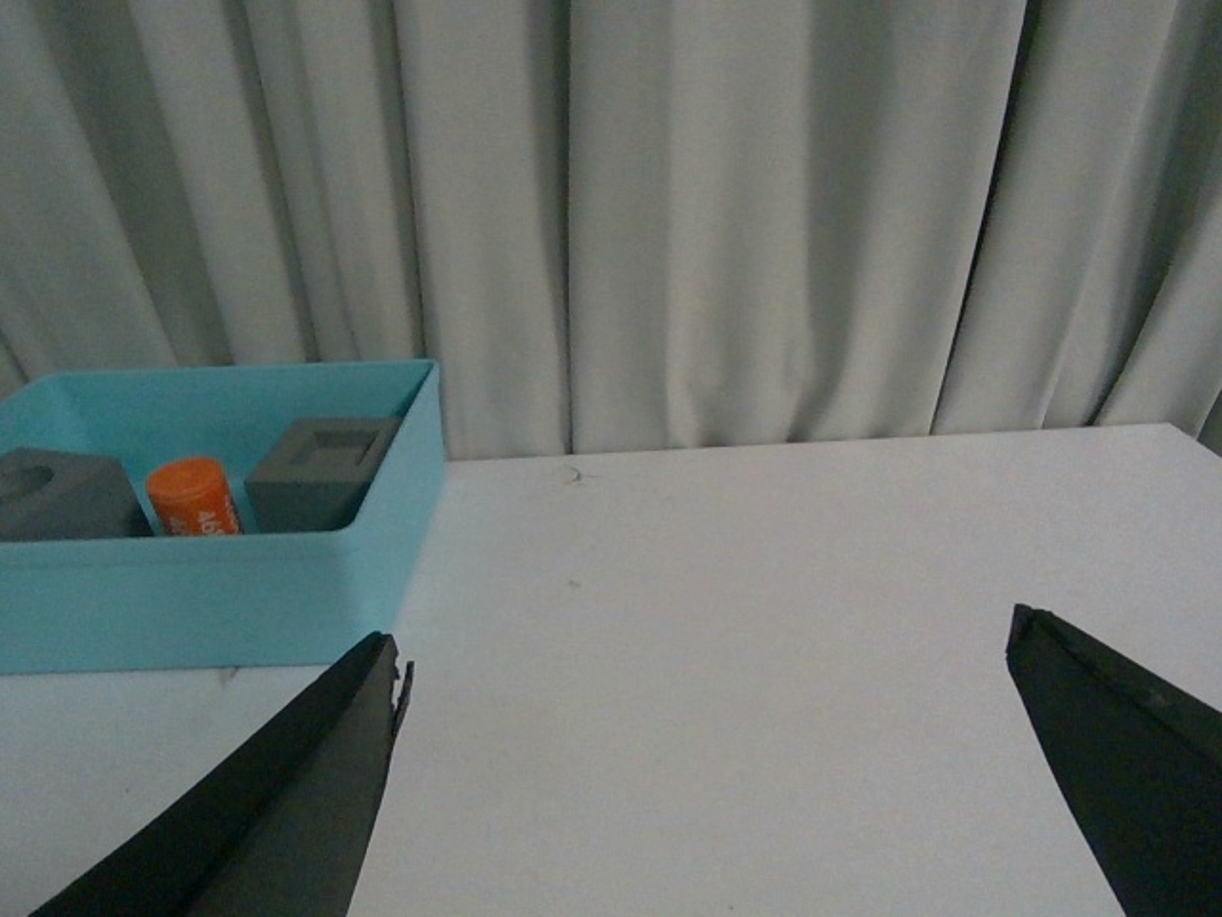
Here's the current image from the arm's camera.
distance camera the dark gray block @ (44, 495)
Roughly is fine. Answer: Roughly 466 millimeters from the viewpoint.
